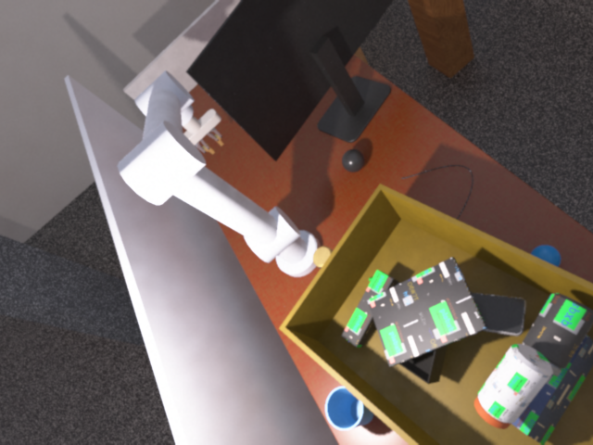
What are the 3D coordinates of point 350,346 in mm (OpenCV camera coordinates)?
(132, 300, 1024)

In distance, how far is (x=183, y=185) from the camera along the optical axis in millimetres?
757

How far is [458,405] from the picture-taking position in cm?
86.1

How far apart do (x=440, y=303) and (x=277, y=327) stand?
48.0 centimetres

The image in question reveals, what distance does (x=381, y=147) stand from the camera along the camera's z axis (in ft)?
4.015

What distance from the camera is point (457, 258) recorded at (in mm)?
984

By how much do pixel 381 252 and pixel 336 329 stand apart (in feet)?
0.738

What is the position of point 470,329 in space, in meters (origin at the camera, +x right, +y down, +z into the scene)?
(0.323, 0.199, 0.778)

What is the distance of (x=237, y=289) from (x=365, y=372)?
585mm

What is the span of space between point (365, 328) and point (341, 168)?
0.499 metres

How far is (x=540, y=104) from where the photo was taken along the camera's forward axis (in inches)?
71.17

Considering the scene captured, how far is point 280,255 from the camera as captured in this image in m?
1.112

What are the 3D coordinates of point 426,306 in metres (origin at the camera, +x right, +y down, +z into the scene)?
(0.262, 0.169, 0.845)

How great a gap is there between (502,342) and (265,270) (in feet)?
2.138

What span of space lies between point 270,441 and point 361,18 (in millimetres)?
1109

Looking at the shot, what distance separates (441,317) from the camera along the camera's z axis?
0.820 m

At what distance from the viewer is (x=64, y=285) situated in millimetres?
2069

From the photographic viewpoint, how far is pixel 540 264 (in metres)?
0.740
